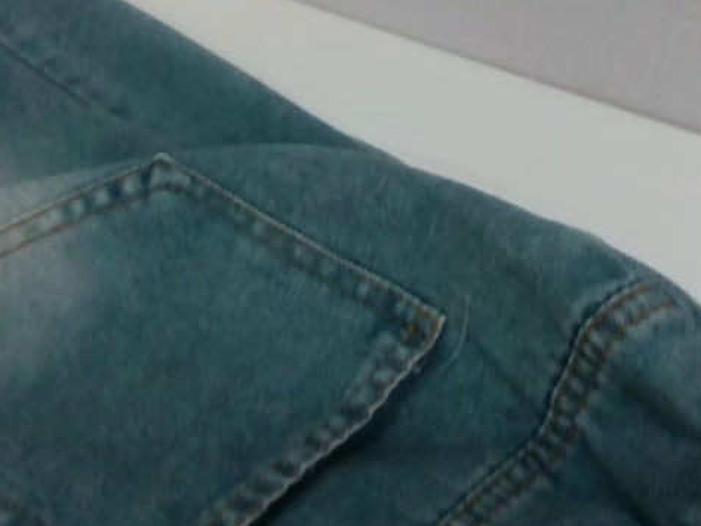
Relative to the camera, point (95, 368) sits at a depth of 11.0 inches.
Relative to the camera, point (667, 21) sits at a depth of 12.4 inches.
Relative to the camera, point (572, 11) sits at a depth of 13.0 inches.
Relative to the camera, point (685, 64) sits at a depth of 12.8 inches.
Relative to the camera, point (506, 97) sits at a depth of 14.1 inches.
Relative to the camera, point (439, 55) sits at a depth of 14.8 inches.
